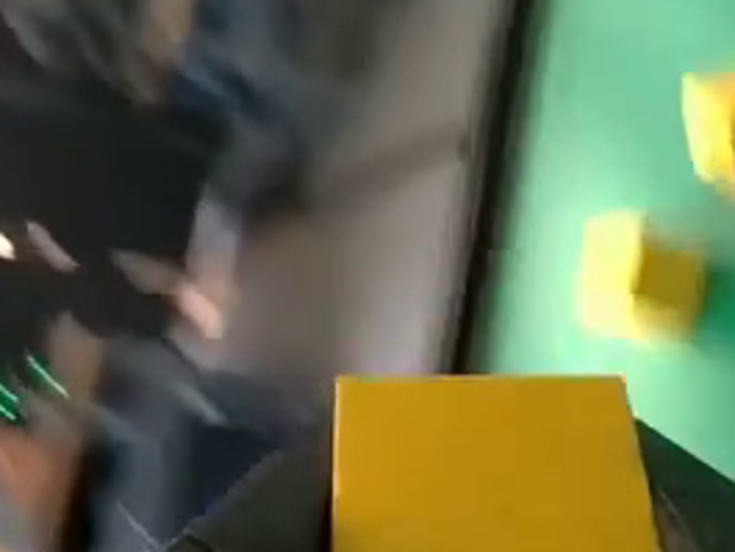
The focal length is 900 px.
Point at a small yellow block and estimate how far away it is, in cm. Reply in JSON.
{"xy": [644, 278], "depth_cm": 29.4}
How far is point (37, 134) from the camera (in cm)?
354.9
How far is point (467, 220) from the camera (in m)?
0.465
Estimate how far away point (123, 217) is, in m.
3.635
